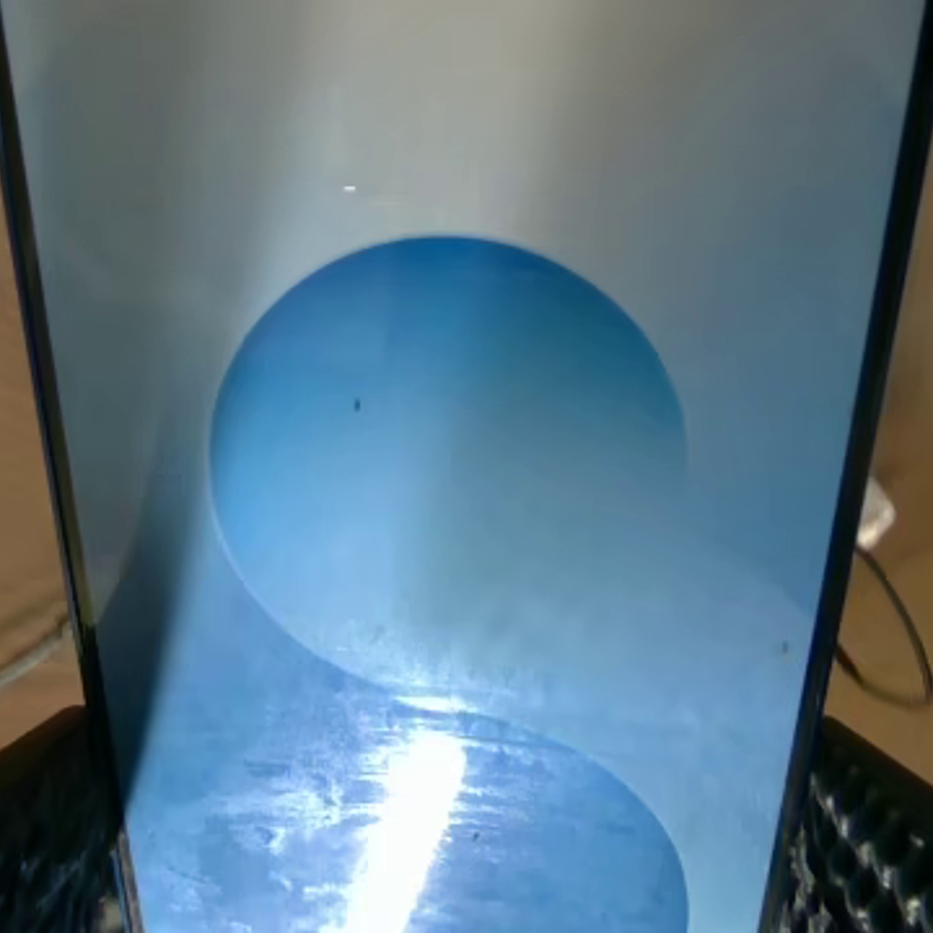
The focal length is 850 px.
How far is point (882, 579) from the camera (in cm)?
88.8
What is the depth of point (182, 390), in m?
0.078
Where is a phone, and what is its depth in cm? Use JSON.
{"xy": [460, 255], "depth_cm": 7.4}
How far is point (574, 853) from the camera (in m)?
0.094
